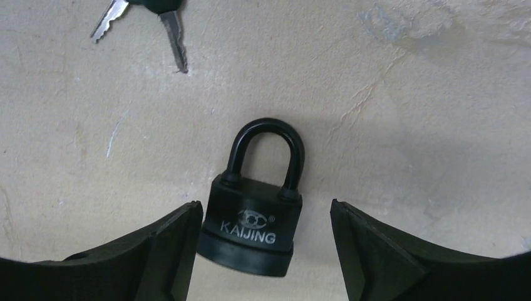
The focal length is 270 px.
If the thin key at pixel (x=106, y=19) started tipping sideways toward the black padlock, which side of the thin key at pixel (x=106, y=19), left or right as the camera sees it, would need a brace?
Right.
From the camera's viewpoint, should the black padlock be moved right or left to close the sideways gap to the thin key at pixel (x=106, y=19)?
Left.
